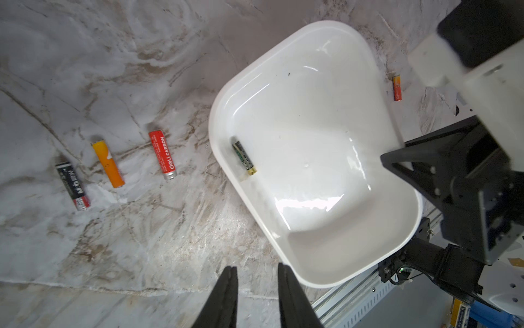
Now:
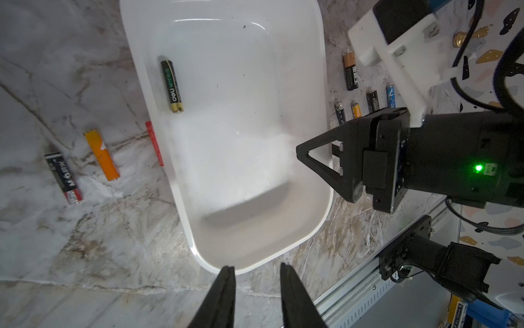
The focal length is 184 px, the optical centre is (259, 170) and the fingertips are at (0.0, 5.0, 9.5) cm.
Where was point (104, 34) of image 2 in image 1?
[110, 52]
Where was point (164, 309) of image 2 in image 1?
[167, 310]
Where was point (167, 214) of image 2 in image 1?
[169, 218]
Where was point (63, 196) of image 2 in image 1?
[72, 203]
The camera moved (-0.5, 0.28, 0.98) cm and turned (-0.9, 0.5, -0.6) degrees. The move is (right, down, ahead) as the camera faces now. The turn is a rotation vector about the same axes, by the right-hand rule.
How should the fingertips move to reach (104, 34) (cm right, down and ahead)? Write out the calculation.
Same point in image 1: (110, 52)
Lens distortion: small
Without the rotation = (110, 52) rotated by (0.9, -0.5, 0.6) degrees = (107, 45)
Disparity in y = 45 - 34 = 11 px
Pixels from centre = 45 - 170 = -125 px
Depth = (focal length * move down - pixels from centre * move ahead) / disparity = (184 * 0.28 - (-125) * 0.98) / 11 = (51.52 - (-122.5)) / 11 = 174.02 / 11 = 15.8 cm
Right of the camera: about -13.3 cm
Down from the camera: about -11.0 cm
From the fingertips = (right, down, depth) - fingertips = (-13.3, -11.0, 15.8) - (0.0, 5.0, 9.5) = (-13.3, -16.0, 6.3) cm
Between the fingers? no
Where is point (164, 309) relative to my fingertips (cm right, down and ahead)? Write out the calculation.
Same point in image 1: (167, 310)
Lens distortion: small
Without the rotation = (167, 310) rotated by (0.9, -0.5, 0.6) degrees = (165, 305)
Disparity in y = 305 - 309 = -4 px, too small to triangulate
Depth by eye: about 21.8 cm
Right of the camera: about -11.2 cm
Down from the camera: about 15.3 cm
From the fingertips = (right, down, depth) - fingertips = (-11.2, 15.3, 21.8) - (0.0, 5.0, 9.5) = (-11.2, 10.3, 12.3) cm
Between the fingers? no
